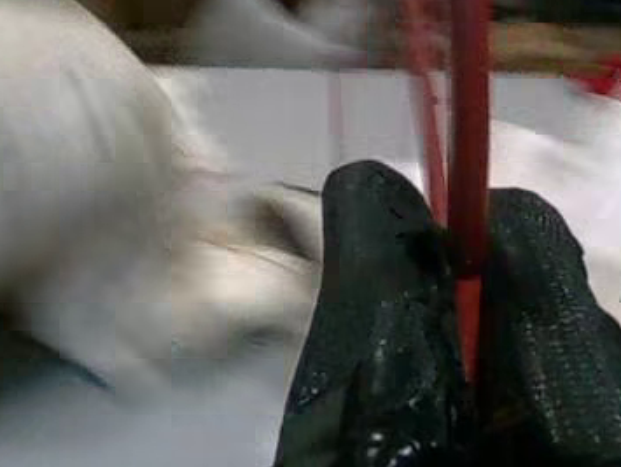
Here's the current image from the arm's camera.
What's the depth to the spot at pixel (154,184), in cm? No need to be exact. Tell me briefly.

I'd estimate 32 cm.

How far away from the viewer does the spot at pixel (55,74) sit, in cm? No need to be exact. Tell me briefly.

Looks like 28 cm.

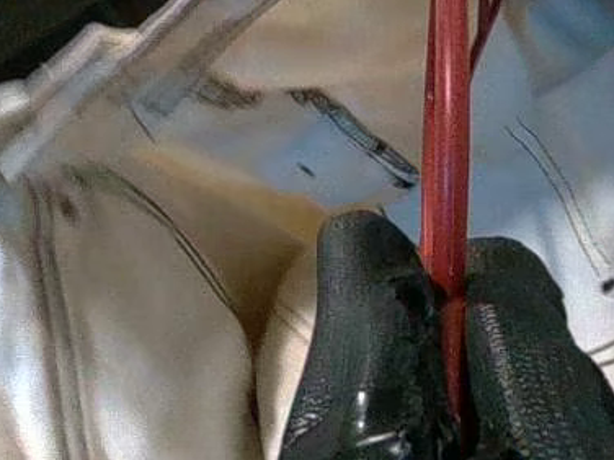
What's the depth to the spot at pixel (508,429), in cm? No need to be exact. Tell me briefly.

I'd estimate 6 cm.

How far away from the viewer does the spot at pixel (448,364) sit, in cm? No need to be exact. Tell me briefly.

Looks like 7 cm.

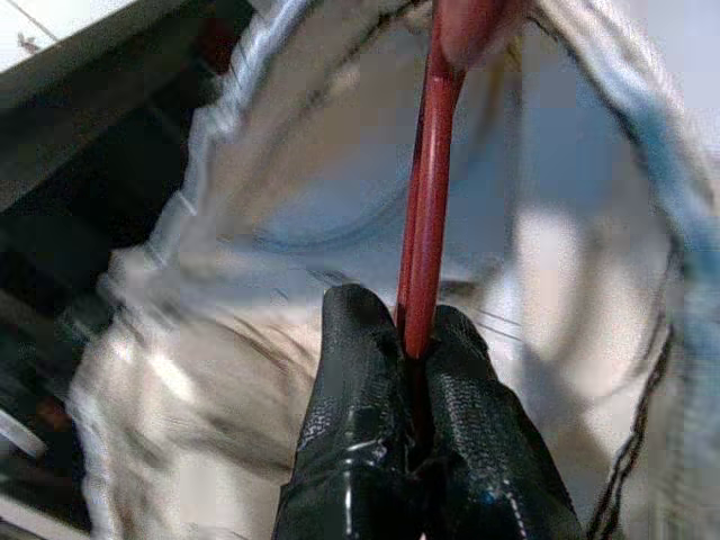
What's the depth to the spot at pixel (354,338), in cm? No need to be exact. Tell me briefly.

I'd estimate 7 cm.

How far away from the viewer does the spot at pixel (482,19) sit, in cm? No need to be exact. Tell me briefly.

Looks like 6 cm.

